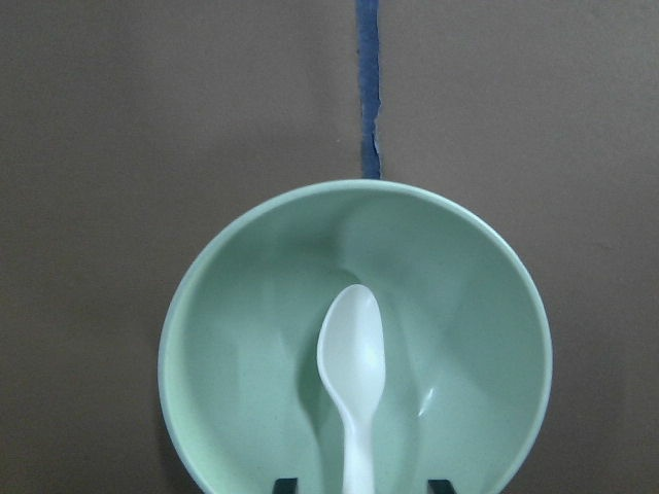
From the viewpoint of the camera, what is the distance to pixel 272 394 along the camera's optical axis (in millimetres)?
201

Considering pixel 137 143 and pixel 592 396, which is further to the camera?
pixel 592 396

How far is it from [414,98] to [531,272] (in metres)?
0.095

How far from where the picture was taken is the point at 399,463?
0.205 meters

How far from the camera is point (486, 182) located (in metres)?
0.214

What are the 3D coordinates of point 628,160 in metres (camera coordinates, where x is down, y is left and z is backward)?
(-0.041, -0.136, -0.217)

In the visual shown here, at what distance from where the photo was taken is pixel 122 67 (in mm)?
201

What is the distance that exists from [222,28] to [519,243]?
0.526ft

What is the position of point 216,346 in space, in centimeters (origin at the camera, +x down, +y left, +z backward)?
(3.8, 4.4, -18.8)

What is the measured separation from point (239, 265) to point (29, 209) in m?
0.099

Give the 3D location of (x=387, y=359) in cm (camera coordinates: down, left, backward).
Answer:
(4.8, -2.5, -21.0)

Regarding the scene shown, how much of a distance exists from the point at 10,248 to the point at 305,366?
0.138 metres

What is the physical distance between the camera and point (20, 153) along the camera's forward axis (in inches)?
8.01

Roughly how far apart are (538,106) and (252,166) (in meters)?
0.128

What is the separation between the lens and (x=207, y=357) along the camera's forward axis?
185mm

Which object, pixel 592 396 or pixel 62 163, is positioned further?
pixel 592 396

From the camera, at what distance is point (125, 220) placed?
0.684 ft

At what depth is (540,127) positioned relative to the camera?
0.213 m

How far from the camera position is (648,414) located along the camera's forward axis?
0.230 m

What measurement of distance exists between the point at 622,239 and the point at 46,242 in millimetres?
259
